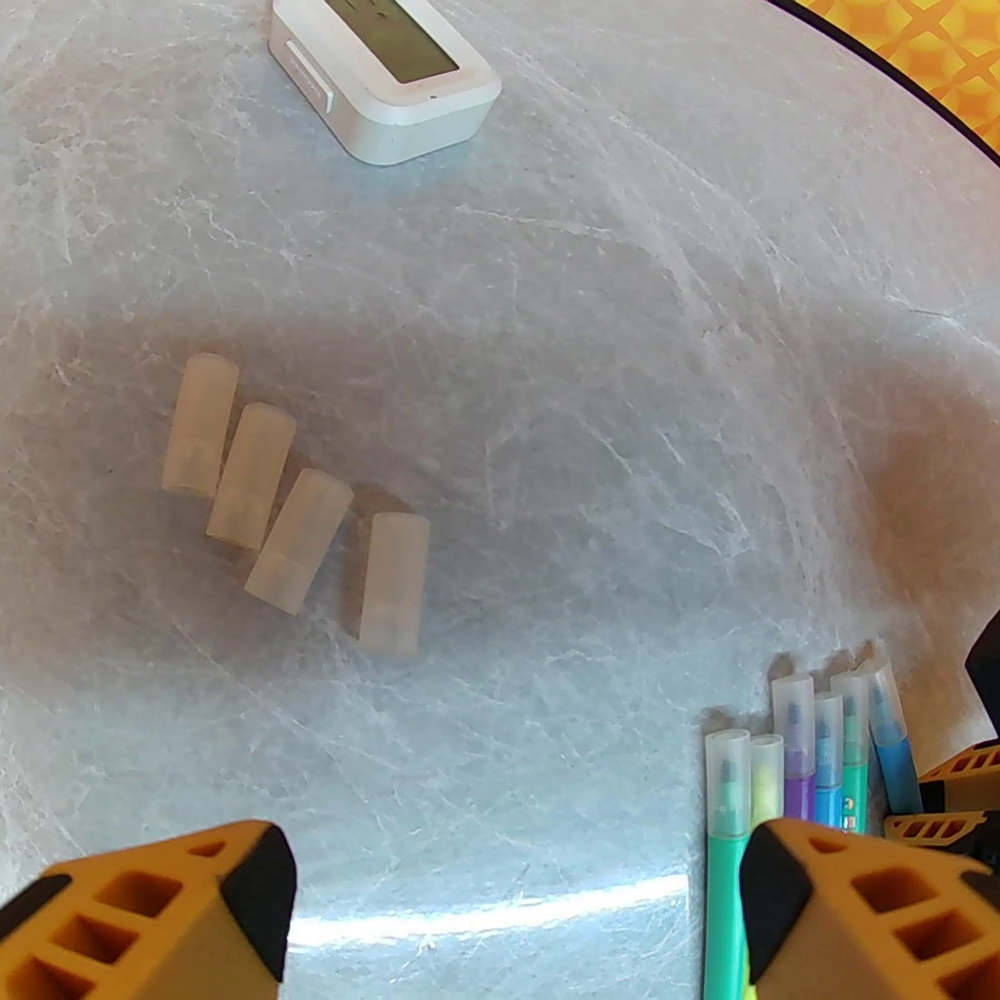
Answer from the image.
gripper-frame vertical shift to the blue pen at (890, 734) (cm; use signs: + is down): 9
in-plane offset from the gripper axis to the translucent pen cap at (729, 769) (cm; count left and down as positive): (-8, 8)
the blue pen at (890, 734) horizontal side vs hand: right
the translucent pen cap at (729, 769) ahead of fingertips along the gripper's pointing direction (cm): 7
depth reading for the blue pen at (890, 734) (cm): 22
